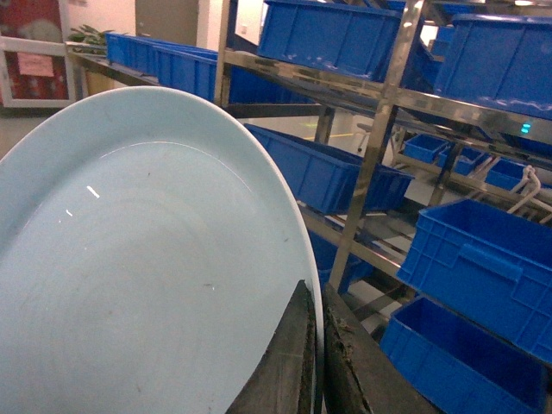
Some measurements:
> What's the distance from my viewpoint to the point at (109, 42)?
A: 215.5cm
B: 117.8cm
A
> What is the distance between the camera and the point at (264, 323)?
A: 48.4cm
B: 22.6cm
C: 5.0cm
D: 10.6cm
D
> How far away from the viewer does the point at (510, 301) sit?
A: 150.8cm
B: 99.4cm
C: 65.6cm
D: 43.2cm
C
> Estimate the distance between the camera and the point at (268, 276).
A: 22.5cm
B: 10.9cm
B
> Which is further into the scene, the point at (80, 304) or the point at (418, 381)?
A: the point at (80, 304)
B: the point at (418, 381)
B
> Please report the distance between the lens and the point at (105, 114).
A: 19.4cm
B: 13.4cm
B
